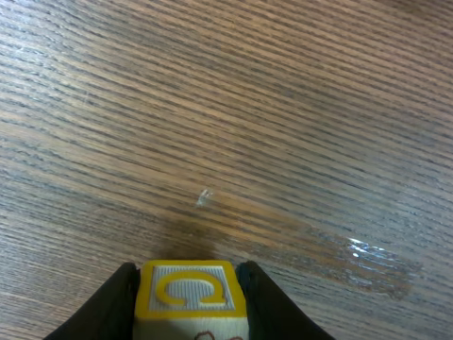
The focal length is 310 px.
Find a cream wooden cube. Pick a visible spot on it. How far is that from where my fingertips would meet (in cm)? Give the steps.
Where the fingertips would meet: pixel (189, 279), depth: about 9.5 cm
Cream wooden cube: pixel (189, 298), depth: about 8.0 cm
Ahead = object depth - fingertip depth = 8.0 - 9.5 = -1.5 cm
Right of the fingertips: about 0.0 cm
Down from the fingertips: about 0.0 cm
Distance = sqrt(ahead^2 + right^2 + down^2) = sqrt((-1.5)^2 + 0.0^2 + 0.0^2) = 1.5 cm
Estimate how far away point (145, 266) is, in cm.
9.6
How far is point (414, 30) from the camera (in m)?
0.099
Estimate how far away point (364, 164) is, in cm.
10.7
